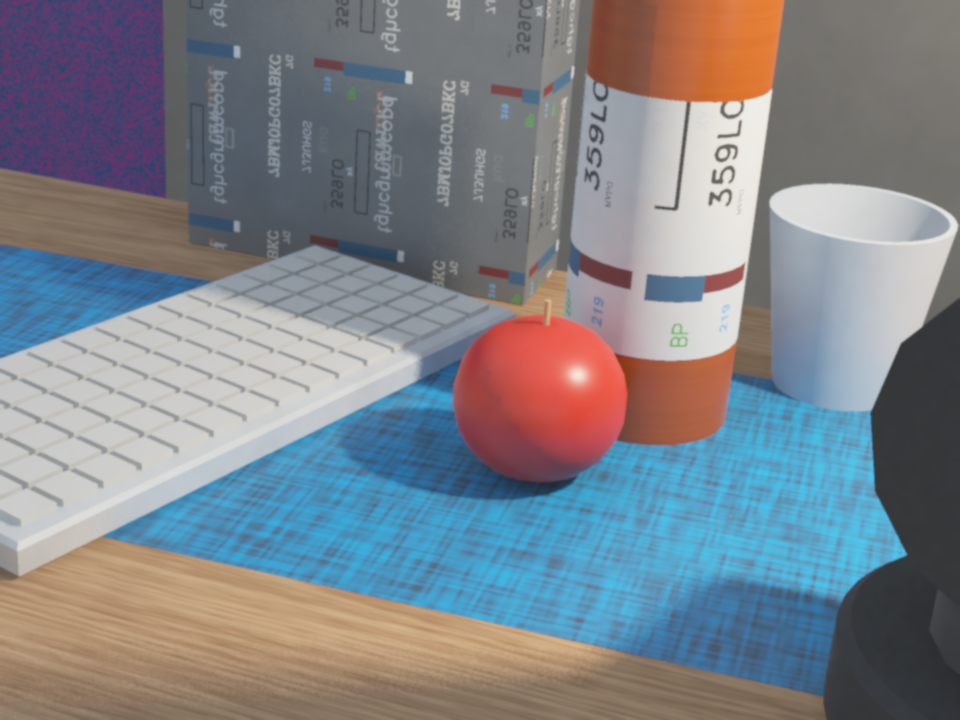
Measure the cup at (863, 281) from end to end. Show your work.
Real size: about 10.8 cm
Edges: (863, 187), (863, 410)
Apparent size = 410 - 187 = 223 px
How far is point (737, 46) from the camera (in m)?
0.62
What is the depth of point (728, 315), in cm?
67.4
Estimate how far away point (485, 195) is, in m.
0.80
